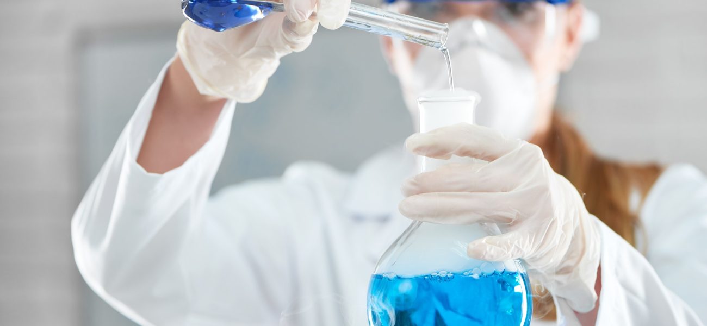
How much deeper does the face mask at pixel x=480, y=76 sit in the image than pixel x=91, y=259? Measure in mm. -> 158
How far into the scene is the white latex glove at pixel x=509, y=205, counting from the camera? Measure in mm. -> 538
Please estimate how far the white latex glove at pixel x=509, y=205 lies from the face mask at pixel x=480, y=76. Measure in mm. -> 270
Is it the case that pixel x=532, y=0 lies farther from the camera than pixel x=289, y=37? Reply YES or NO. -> YES.
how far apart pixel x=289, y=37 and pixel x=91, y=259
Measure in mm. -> 204
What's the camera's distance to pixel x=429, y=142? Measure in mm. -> 519
